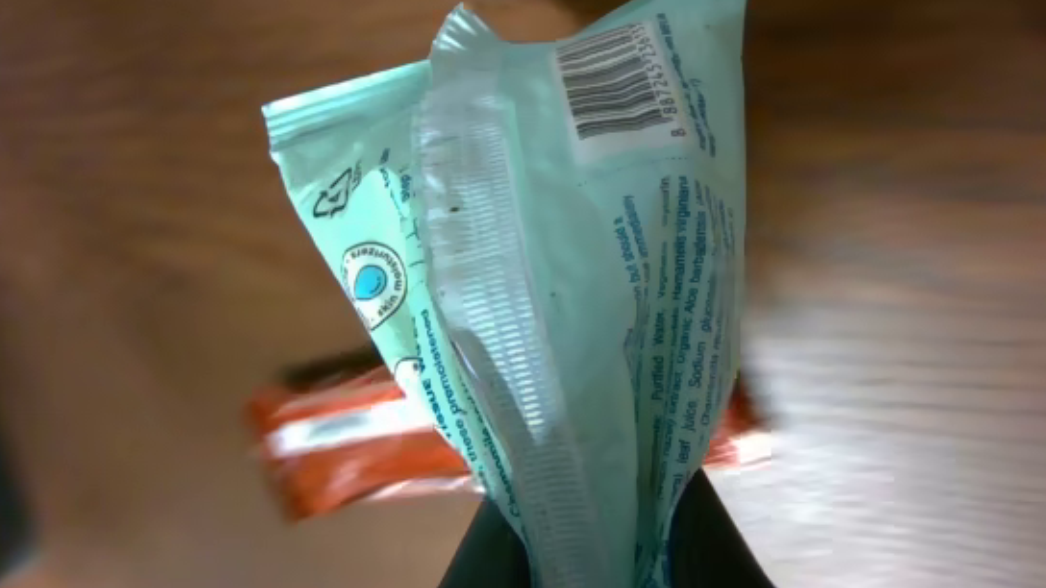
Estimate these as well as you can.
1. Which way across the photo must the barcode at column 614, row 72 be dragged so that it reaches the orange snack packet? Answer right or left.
left
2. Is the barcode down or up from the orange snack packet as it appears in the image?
up
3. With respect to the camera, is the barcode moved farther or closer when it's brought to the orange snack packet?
farther
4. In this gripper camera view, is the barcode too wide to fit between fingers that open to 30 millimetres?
no
